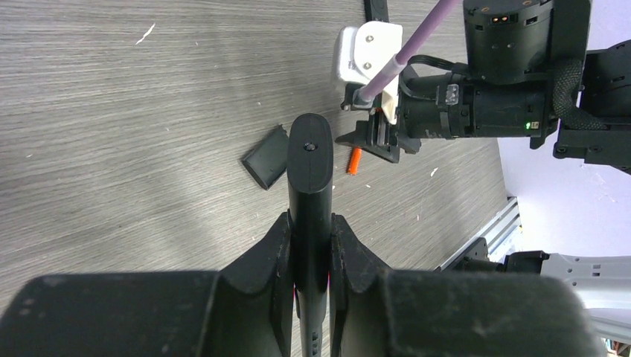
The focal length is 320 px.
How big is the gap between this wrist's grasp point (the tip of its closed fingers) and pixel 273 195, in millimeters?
191

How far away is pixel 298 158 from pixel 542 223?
32.53 inches

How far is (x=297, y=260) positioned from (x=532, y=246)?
84.3 centimetres

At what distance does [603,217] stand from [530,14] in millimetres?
662

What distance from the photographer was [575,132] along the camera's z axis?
21.6cm

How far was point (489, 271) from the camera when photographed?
53.8 centimetres

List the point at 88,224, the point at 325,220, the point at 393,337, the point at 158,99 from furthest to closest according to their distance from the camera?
the point at 158,99 → the point at 88,224 → the point at 325,220 → the point at 393,337

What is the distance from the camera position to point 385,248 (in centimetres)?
44.6

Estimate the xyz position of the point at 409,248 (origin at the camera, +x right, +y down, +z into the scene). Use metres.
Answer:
(0.141, 0.103, 0.482)

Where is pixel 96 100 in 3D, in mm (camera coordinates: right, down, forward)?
(-165, -60, 240)

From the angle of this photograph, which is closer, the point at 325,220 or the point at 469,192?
the point at 325,220

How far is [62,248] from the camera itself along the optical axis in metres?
0.223

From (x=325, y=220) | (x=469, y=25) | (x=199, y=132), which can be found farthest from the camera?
(x=199, y=132)

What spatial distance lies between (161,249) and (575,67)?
327 millimetres

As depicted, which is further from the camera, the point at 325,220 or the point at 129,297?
the point at 325,220

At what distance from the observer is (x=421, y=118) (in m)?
0.280

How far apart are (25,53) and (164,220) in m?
0.148

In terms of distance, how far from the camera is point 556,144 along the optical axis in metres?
0.228

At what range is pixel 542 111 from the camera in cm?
23.3

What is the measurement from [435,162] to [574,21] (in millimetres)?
362

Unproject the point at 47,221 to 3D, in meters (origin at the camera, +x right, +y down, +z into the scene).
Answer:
(-0.184, 0.029, 0.218)

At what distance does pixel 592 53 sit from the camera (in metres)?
0.235

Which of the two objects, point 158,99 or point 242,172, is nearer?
point 158,99

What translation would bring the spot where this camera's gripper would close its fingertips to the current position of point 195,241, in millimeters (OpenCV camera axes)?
(-102, 36, 132)

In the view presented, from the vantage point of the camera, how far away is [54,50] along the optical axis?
0.738ft

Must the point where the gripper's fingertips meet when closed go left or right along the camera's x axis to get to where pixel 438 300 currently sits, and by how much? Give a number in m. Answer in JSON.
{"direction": "right", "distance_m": 0.016}

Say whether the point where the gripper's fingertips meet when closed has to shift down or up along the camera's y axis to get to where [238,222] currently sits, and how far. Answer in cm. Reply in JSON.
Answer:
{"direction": "down", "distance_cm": 2.3}
